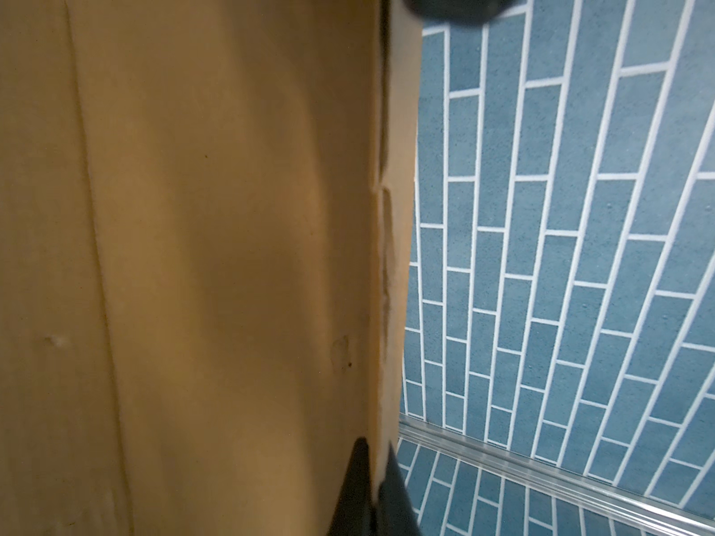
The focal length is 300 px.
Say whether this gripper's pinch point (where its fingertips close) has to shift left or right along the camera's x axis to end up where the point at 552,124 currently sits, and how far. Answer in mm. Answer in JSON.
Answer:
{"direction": "right", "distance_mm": 214}

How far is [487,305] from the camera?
0.456m

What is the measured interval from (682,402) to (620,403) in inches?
2.63

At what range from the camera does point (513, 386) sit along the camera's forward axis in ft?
1.617

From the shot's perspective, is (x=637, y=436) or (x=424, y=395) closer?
(x=637, y=436)

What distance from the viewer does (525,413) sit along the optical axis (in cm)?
50.5

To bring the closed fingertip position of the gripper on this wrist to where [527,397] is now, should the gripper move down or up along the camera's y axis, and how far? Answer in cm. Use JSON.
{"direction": "down", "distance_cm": 14.9}

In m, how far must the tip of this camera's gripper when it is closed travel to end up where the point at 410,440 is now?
0.626

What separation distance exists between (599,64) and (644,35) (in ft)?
0.112

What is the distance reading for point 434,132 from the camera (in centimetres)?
39.6

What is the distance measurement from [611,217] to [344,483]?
0.410 m

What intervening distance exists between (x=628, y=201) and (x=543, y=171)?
0.299 ft

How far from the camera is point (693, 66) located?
0.268m

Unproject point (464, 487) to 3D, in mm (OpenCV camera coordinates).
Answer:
(200, 384, 542)

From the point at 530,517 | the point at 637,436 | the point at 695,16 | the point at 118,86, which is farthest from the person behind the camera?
the point at 530,517

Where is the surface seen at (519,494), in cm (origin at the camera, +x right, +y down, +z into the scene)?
(29.3, 38.3, 52.0)

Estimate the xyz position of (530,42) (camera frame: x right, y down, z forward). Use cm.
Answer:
(18.0, -21.9, 31.7)

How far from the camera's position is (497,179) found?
38.1cm

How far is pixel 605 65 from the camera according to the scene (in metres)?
0.296

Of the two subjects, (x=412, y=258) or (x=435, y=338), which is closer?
(x=412, y=258)

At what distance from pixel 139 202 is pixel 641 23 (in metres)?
0.424

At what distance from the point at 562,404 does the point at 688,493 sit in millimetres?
214

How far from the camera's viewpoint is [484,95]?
1.163 feet

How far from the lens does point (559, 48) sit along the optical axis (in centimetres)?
30.7

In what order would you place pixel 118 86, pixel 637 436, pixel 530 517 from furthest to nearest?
1. pixel 530 517
2. pixel 637 436
3. pixel 118 86

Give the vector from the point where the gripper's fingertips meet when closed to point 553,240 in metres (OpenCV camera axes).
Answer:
(0.247, -0.087, 0.285)

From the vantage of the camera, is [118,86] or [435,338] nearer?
[118,86]
